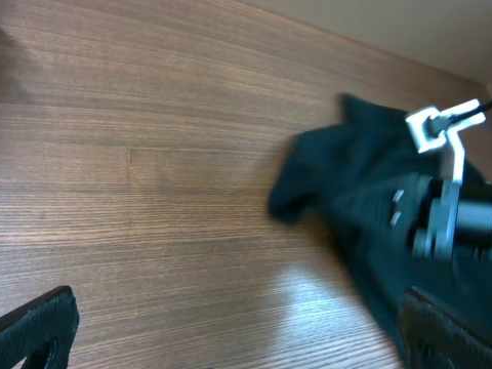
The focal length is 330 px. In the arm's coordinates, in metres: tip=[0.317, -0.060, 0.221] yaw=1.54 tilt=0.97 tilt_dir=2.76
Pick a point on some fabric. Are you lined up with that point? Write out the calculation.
Fabric: pixel (353, 157)
Where the gripper would land if it went straight down: (117, 325)
Offset right in the image ≈ 0.298 m
Offset up in the image ≈ 0.237 m
Image right, in the arm's axes = (cos(yaw), sin(yaw)) = (cos(1.54), sin(1.54)) = (0.031, 1.000)
Image up, in the arm's axes = (-sin(yaw), cos(yaw)) = (-1.000, 0.031)
Move = offset right × image right + offset up × image up = 0.298 × (0.031, 1.000) + 0.237 × (-1.000, 0.031) = (-0.228, 0.305) m
New position = tip + move = (0.317, -0.060) + (-0.228, 0.305) = (0.089, 0.245) m
Length of the move = √((-0.228)² + 0.305²) = 0.381 m
Lined up (within 0.02 m)? 0.381 ≥ 0.02, so no
